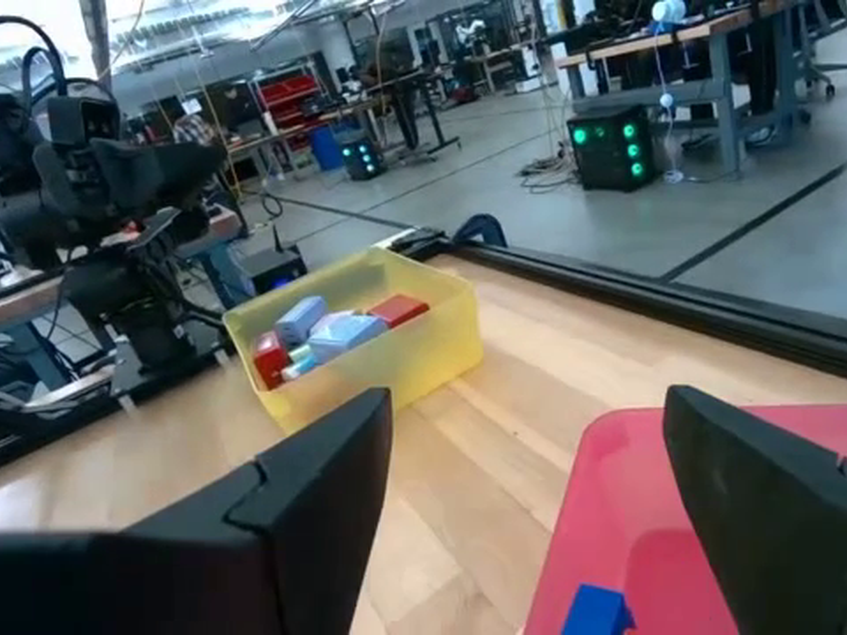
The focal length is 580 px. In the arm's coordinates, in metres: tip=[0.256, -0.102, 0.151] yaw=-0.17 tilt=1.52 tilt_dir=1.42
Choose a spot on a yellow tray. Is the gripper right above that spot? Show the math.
Yellow tray: at (431, 350)
Where the gripper would land: below the image
Gap right in the image ≈ -0.093 m
Gap up in the image ≈ 0.313 m
Image right, in the arm's axes = (cos(yaw), sin(yaw)) = (cos(-0.17), sin(-0.17)) = (0.986, -0.169)
Image up, in the arm's axes = (-sin(yaw), cos(yaw)) = (0.169, 0.986)
Move = gap right * image right + gap up * image up = -0.093 * (0.986, -0.169) + 0.313 * (0.169, 0.986) = (-0.039, 0.324) m
New position = tip + move = (0.256, -0.102) + (-0.039, 0.324) = (0.217, 0.222) m
Length of the move = sqrt((-0.039)^2 + 0.324^2) = 0.326 m
Lined up (within 0.02 m)? 0.326 >= 0.02, so no
